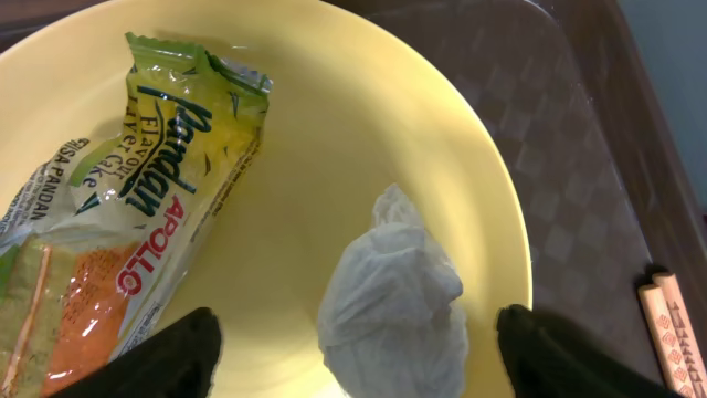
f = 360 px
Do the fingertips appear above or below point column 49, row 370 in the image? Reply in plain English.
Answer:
In the image, the fingertips are above point column 49, row 370.
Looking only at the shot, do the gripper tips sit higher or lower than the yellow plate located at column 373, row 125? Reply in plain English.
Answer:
In the shot, the gripper tips appear lower than the yellow plate located at column 373, row 125.
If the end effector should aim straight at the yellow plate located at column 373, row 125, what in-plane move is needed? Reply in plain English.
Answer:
To line the gripper up with the yellow plate, it should move 0.7 centimeters right and 3.9 centimeters up.
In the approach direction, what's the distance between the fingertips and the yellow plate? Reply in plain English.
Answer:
Measured along the approach axis, the fingertips are short of the yellow plate by 5.8 centimeters.
